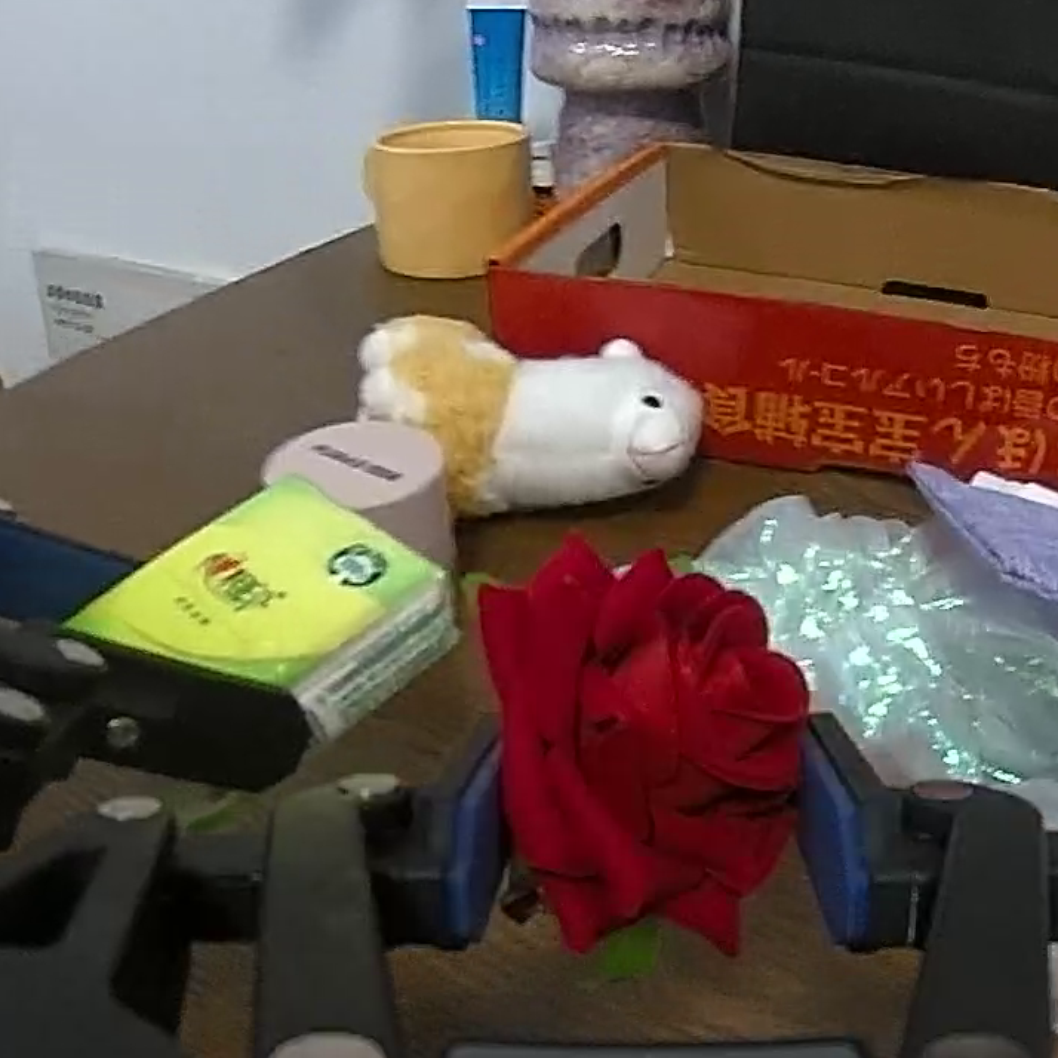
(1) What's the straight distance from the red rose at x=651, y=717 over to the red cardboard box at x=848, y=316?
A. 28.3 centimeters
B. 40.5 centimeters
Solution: A
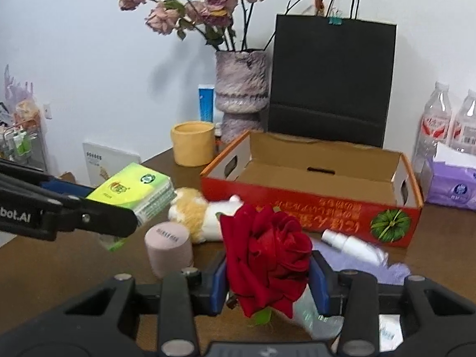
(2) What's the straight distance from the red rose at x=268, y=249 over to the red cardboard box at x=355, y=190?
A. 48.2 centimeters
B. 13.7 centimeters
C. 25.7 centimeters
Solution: A
